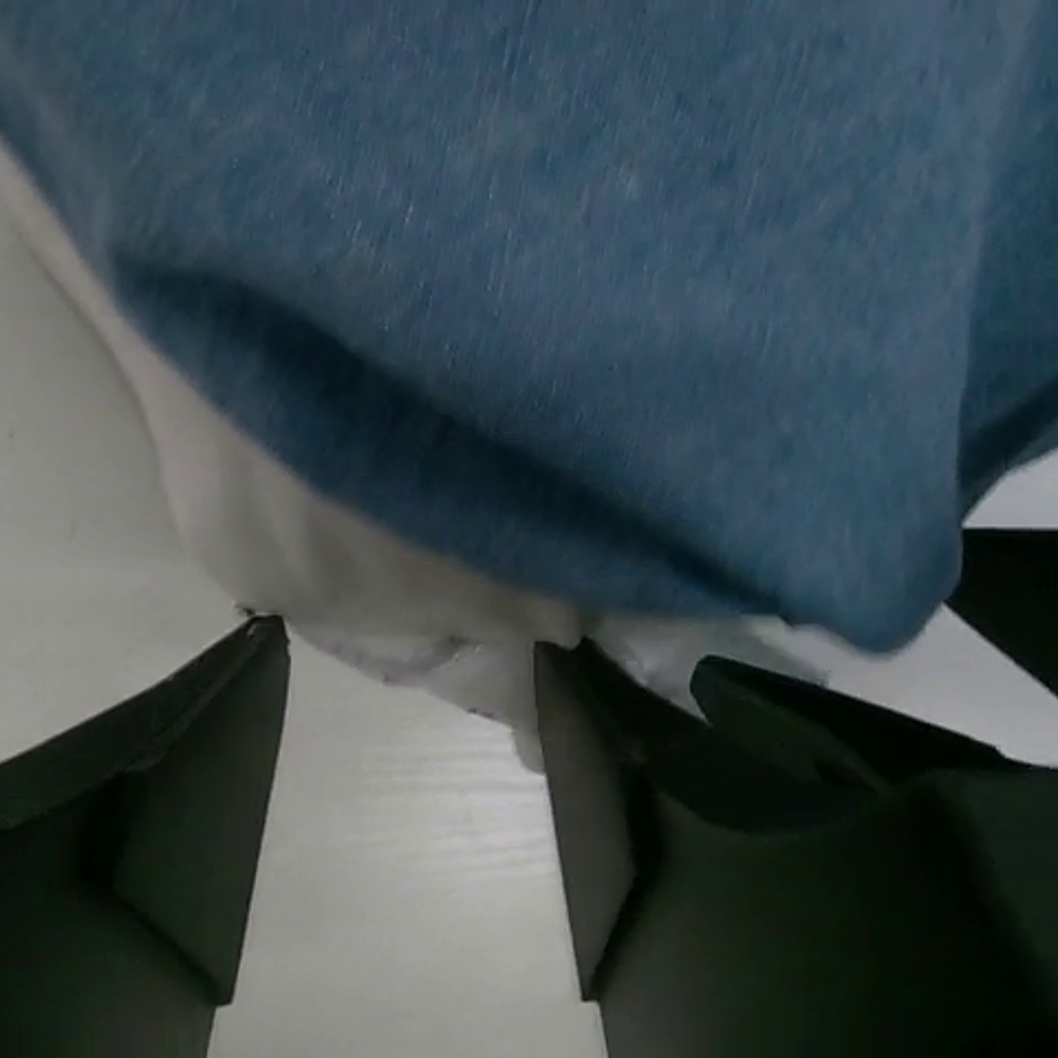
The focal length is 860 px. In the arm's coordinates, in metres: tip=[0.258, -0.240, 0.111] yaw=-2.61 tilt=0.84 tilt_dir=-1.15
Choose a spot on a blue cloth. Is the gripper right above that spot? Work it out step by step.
Blue cloth: at (605, 309)
Where the gripper would land: (379, 573)
Error right in the image ≈ 0.023 m
Error up in the image ≈ 0.048 m
Image right, in the arm's axes = (cos(yaw), sin(yaw)) = (cos(-2.61), sin(-2.61)) = (-0.862, -0.507)
Image up, in the arm's axes = (-sin(yaw), cos(yaw)) = (0.507, -0.862)
Move = error right × image right + error up × image up = 0.023 × (-0.862, -0.507) + 0.048 × (0.507, -0.862) = (0.005, -0.053) m
Target = tip + move = (0.258, -0.240) + (0.005, -0.053) = (0.263, -0.293) m
Distance to move = √(0.005² + (-0.053)²) = 0.053 m
Lined up (within 0.02 m)? 0.053 ≥ 0.02, so no
